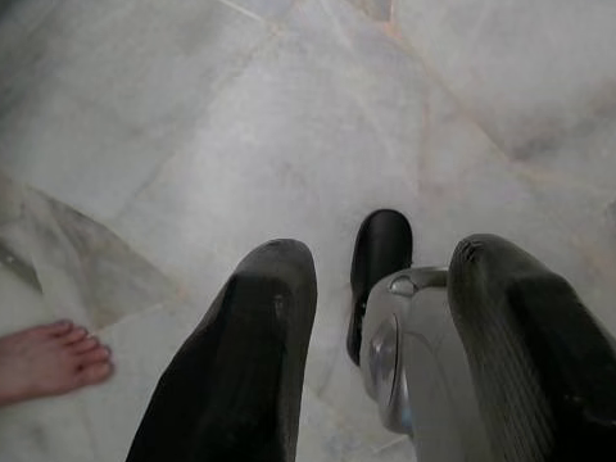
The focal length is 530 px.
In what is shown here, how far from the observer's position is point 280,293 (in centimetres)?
7.2

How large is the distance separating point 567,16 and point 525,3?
0.057 metres

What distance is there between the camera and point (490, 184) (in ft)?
2.138

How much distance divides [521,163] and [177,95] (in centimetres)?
45.1

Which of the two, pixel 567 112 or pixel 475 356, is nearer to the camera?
pixel 475 356

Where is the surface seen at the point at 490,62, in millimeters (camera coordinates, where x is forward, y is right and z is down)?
(645, 234, -216)

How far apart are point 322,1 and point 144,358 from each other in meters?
0.518

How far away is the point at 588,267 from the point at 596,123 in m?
0.187

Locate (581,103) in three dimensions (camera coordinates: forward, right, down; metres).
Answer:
(0.642, 0.353, -0.165)

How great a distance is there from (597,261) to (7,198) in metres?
0.778

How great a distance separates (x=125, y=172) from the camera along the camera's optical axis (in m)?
0.690

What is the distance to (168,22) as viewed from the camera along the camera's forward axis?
0.674 meters

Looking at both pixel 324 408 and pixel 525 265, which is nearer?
pixel 525 265

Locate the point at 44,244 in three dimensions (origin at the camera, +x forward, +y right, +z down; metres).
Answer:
(0.706, -0.346, 0.017)

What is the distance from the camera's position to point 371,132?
0.658m

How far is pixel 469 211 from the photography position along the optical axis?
655mm

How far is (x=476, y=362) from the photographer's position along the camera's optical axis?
3.43 inches

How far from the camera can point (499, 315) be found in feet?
0.242

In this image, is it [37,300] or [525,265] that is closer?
[525,265]

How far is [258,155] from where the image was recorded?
26.45 inches

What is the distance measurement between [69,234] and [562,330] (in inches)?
28.51
